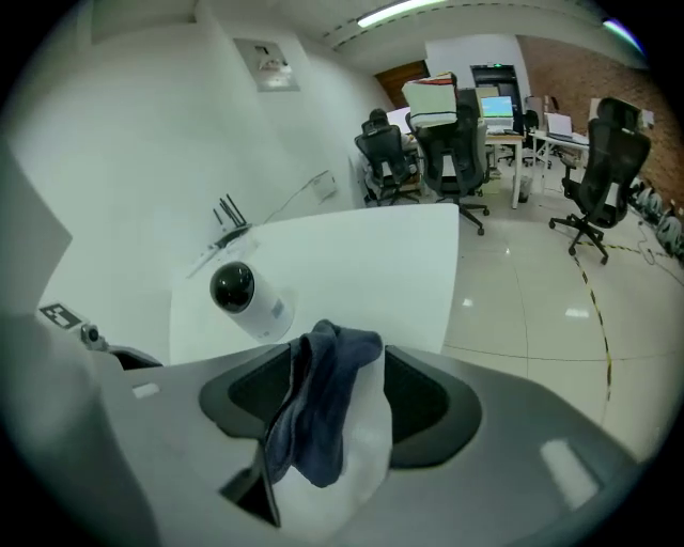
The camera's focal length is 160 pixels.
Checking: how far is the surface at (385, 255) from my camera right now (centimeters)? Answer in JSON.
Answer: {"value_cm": 25.3}
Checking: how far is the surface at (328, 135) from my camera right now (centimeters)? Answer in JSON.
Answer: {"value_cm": 131.6}
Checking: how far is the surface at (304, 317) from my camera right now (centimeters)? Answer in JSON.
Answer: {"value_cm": 21.9}
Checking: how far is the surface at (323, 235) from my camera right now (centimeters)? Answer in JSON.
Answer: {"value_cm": 39.5}
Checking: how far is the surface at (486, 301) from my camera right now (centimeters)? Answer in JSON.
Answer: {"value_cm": 75.4}
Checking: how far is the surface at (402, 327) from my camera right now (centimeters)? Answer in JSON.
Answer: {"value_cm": 15.9}
